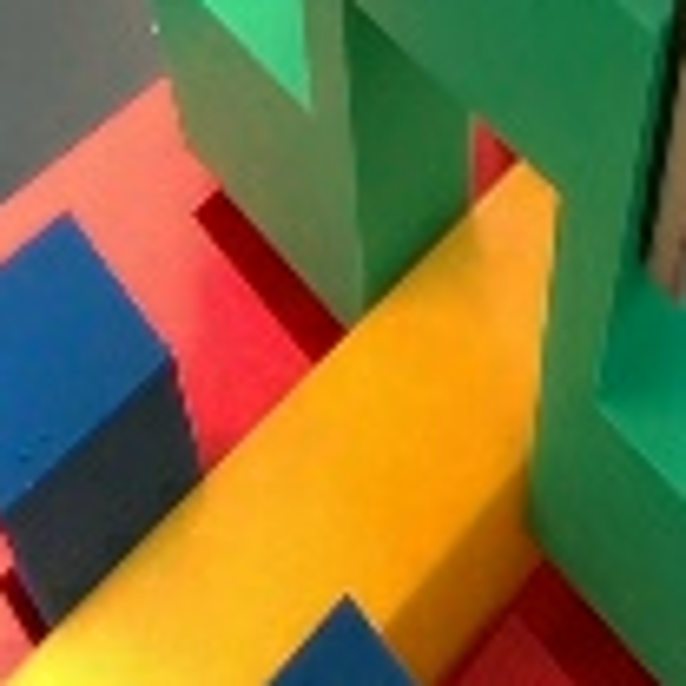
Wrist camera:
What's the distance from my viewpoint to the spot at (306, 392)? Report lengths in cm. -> 18.2 cm
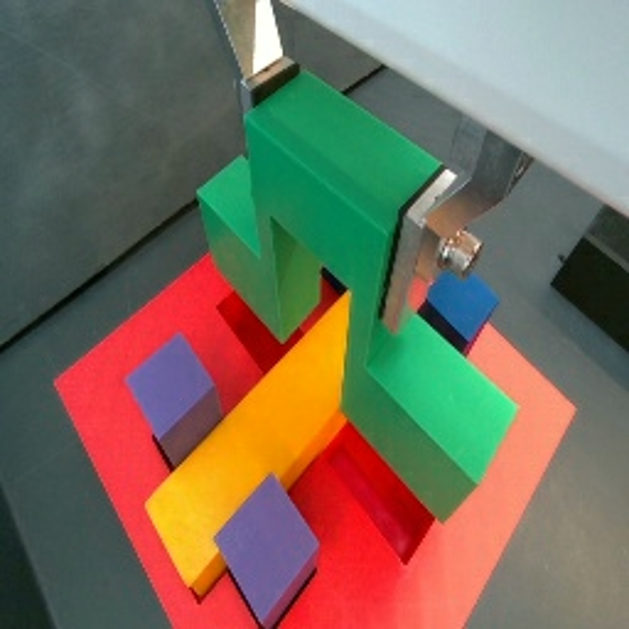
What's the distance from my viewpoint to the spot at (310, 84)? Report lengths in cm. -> 14.5 cm
